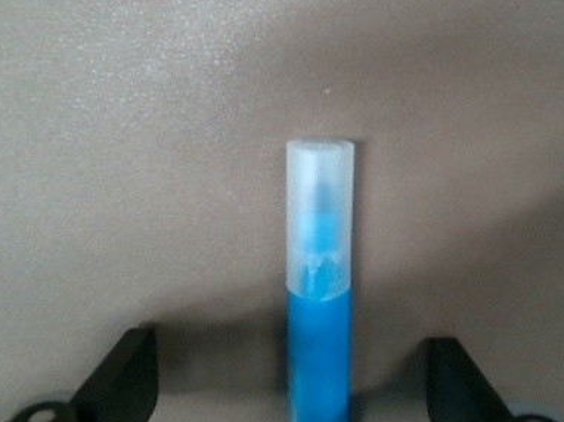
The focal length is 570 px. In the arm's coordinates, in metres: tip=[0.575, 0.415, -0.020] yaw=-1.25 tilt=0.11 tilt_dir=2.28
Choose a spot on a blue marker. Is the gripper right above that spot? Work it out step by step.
Blue marker: pixel (321, 350)
Going straight down, the gripper lands at: (298, 353)
Gap right in the image ≈ 0.010 m
Gap up in the image ≈ 0.015 m
Image right, in the arm's axes = (cos(yaw), sin(yaw)) = (cos(-1.25), sin(-1.25)) = (0.315, -0.949)
Image up, in the arm's axes = (-sin(yaw), cos(yaw)) = (0.949, 0.315)
Move = gap right × image right + gap up × image up = 0.010 × (0.315, -0.949) + 0.015 × (0.949, 0.315) = (0.017, -0.005) m
Goal = tip + move = (0.575, 0.415) + (0.017, -0.005) = (0.592, 0.410) m
Distance to move = √(0.017² + (-0.005)²) = 0.018 m
Lined up (within 0.02 m)? 0.018 < 0.02, so yes
